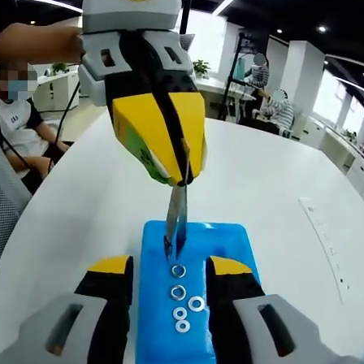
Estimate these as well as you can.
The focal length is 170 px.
- Tell me if the container @ x=155, y=251 is beyond 40 cm from the camera. (yes/no)
- no
- Could you tell me how far apart the tweezers @ x=175, y=217 and the spot at pixel x=227, y=85 really are? No need to be exact.
- 186 cm
- How far from the camera would you say the spot at pixel x=256, y=69 is? No need to be exact.
- 175 cm
- What distance separates the tweezers @ x=175, y=217 from the camera? No need to be exact.
- 10 cm
- Tell me the distance from the camera to the spot at pixel x=55, y=238. No need to be exact.
- 18 cm
